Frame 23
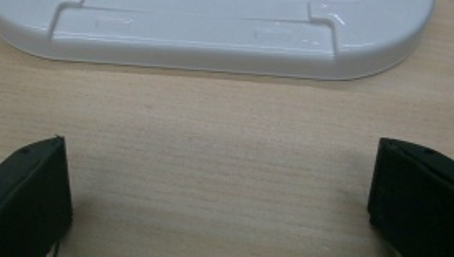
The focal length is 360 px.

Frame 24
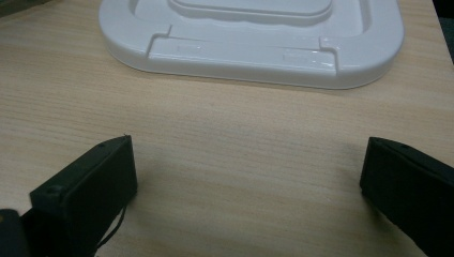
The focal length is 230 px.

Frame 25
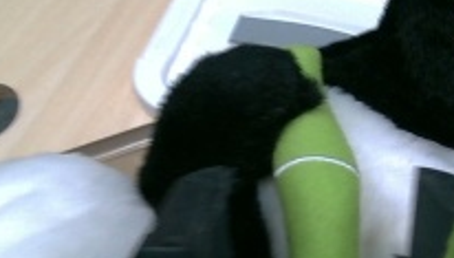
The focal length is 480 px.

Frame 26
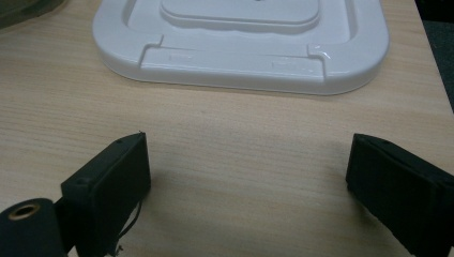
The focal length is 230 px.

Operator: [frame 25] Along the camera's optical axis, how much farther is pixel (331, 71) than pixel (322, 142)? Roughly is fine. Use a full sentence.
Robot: The additional distance from the camera to pixel (331, 71), beyond pixel (322, 142), is 4 cm.
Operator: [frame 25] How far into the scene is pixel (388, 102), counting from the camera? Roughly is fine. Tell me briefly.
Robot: Along the camera's viewing axis, pixel (388, 102) is 13 cm out.
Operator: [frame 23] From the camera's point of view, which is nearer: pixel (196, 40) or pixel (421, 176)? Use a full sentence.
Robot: Of pixel (196, 40) and pixel (421, 176), the camera is closer to pixel (421, 176).
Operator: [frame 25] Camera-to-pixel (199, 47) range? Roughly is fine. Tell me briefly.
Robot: Pixel (199, 47) sits 37 cm from the camera.
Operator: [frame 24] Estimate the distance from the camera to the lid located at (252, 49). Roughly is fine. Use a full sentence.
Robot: The camera sees the lid located at (252, 49) at a depth of 12 cm.
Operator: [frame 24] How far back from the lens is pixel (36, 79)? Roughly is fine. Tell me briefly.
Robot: Pixel (36, 79) lies at roughly 13 cm from the camera.
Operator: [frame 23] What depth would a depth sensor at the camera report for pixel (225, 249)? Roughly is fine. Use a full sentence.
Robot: Relative to the camera, pixel (225, 249) sits at a depth of 10 cm.
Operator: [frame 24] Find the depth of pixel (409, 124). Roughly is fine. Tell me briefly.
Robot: Looking through the camera, pixel (409, 124) is about 11 cm away.
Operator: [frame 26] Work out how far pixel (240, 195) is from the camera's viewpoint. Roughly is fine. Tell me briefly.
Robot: From the lens, pixel (240, 195) is about 10 cm away.
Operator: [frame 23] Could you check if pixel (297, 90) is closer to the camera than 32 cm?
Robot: Yep.
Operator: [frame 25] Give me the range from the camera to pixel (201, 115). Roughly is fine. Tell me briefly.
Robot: Pixel (201, 115) appears at a camera distance of 11 cm.
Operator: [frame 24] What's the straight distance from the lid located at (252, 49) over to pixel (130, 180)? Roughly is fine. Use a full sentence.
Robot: From the lid located at (252, 49) to pixel (130, 180) it is 9 cm.
